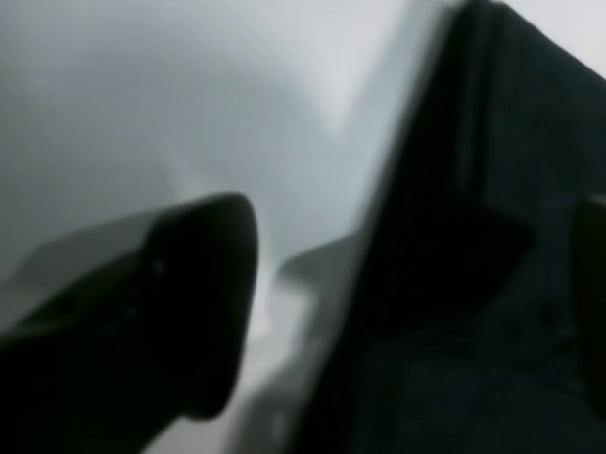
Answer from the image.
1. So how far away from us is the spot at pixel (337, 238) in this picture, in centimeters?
Somewhere near 15.6 centimeters.
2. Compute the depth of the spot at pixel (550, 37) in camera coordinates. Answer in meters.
0.169 meters from the camera.
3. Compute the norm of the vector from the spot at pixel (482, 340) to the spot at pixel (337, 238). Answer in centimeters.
My estimate is 5.2 centimeters.
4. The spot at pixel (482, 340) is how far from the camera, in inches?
Approximately 5.9 inches.
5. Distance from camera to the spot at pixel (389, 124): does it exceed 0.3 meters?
nope
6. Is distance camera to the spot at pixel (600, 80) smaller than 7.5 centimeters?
nope
